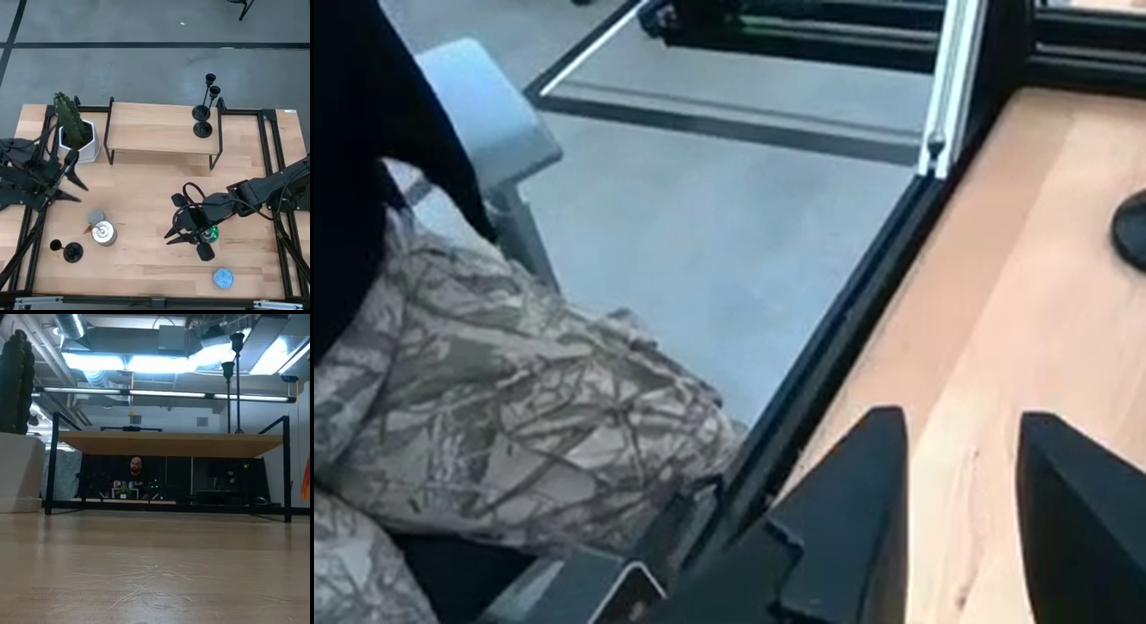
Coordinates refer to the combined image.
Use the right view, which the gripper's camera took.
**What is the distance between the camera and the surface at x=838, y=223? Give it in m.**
1.835m

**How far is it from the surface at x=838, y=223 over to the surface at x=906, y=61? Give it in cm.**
123.4cm

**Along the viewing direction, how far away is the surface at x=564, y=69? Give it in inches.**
101.6in

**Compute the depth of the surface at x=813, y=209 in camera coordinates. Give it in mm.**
1886mm

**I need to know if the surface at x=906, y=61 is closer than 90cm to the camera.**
yes

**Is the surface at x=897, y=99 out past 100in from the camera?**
no

